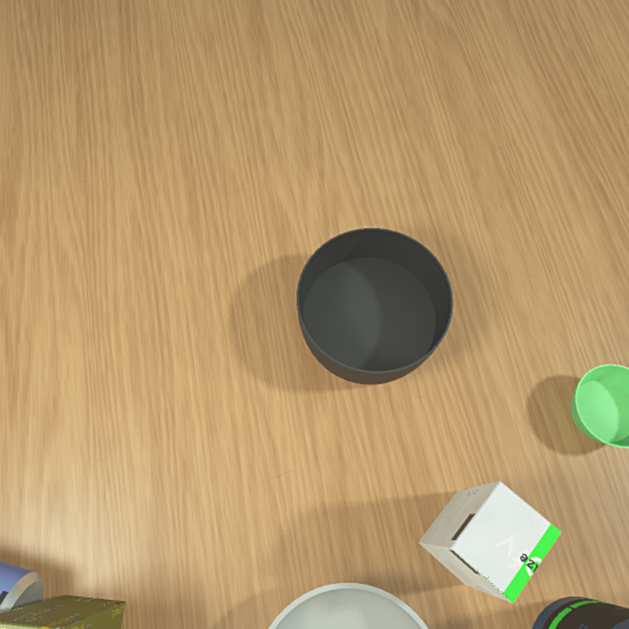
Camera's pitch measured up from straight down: 20°
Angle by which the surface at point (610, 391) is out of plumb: 90°
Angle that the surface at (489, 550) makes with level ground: 0°
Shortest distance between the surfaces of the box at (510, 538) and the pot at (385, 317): 84 mm
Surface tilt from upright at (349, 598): 42°
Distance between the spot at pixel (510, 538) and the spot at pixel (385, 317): 186 mm
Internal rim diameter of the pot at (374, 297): 106 mm
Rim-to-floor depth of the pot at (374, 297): 41 mm
